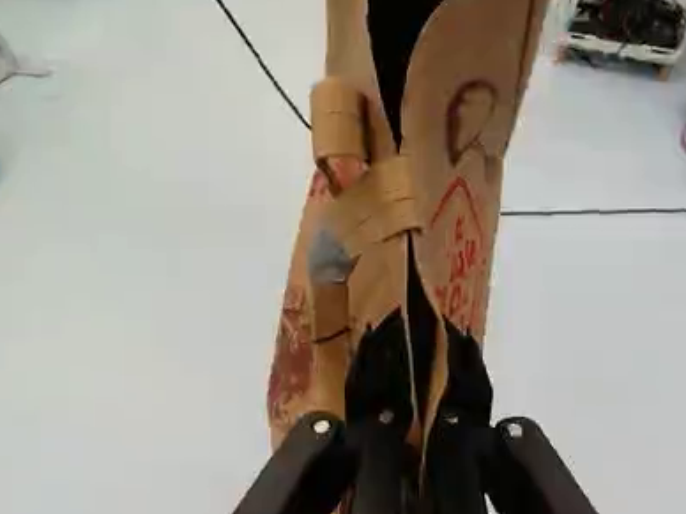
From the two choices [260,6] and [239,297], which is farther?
[260,6]

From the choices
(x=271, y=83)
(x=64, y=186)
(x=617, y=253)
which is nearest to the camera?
(x=617, y=253)

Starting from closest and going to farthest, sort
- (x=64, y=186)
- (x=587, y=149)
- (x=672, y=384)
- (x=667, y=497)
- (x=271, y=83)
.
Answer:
1. (x=667, y=497)
2. (x=672, y=384)
3. (x=587, y=149)
4. (x=64, y=186)
5. (x=271, y=83)

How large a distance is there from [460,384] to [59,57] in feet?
10.20

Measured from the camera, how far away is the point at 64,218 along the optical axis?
1614 millimetres

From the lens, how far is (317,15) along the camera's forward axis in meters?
2.63

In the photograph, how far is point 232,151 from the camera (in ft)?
5.85

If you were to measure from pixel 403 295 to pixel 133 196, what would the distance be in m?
1.73

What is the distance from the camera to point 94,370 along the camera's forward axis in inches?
47.12

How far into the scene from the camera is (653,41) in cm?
179.5

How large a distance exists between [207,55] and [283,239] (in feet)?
5.01

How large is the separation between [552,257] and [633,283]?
9.41 inches

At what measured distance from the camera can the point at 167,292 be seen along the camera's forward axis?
133.8 centimetres

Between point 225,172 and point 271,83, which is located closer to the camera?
point 225,172

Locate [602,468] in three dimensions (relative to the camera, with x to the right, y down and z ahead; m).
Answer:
(0.546, 0.453, 0.819)

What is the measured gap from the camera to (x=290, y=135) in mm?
1816

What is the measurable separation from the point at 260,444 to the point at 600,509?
2.410 ft

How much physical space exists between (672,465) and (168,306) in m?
1.32

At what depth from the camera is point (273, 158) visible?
1721mm

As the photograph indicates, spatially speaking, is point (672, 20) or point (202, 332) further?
point (672, 20)

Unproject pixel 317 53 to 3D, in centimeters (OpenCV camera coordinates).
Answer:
(-13.4, -109.1, 228.8)

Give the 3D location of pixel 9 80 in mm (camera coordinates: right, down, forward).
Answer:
(-1691, -912, 2421)

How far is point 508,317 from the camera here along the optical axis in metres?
1.10
